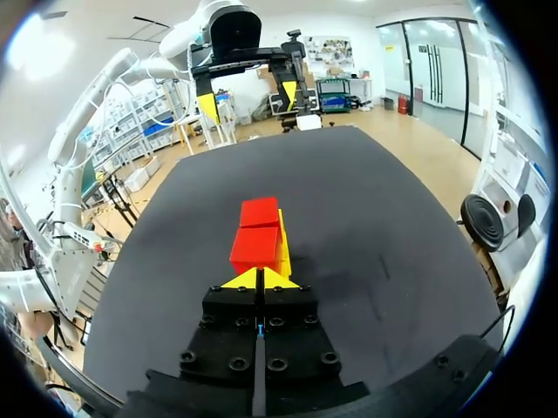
Estimate the distance between the camera and the spot at pixel 308,77. In feet, please. Round it.
=> It's 10 ft away.
Along the viewing direction, how far away is the spot at pixel 331,57, in feet? Round it.
=> That's 10 ft.
how much further is the spot at pixel 317,57 than the spot at pixel 231,225 from the cam
In feet, please. Round it.
=> 9 ft behind.
Could you estimate how far the spot at pixel 212,236 is from the camera, in feet? Round it.
=> I'd estimate 1 ft.
Depth estimate for the spot at pixel 249,118, please. In feet, please. Round it.
=> Approximately 12 ft.
How far is the spot at pixel 249,118 to the spot at pixel 198,313, in feet? Round it.
=> They're about 13 ft apart.
Check whether the distance from the camera to the spot at pixel 198,313 exceeds 0.4 ft.
=> Yes.
